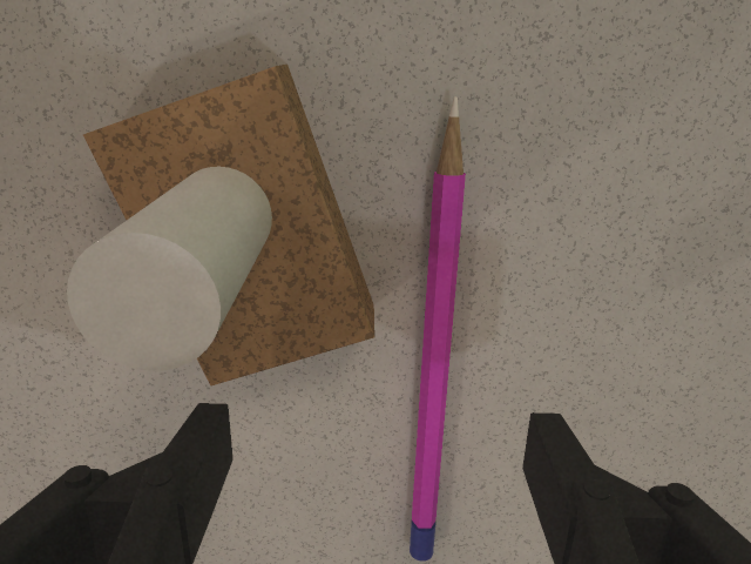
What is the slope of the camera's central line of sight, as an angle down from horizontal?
Approx. 68 deg.

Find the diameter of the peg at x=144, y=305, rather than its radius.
Approx. 2.3 cm.

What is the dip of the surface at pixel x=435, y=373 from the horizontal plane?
Approx. 2 deg.

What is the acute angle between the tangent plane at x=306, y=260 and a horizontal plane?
Approx. 0 deg.

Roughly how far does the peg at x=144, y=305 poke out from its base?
Approx. 5.0 cm.

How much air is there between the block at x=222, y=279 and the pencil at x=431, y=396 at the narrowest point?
Approx. 1.4 cm.

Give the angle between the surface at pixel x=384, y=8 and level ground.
Approx. 0 deg.

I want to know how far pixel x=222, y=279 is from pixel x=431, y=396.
Approx. 9.4 cm.

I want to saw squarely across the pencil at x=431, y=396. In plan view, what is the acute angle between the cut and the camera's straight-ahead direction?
Approx. 89 deg.

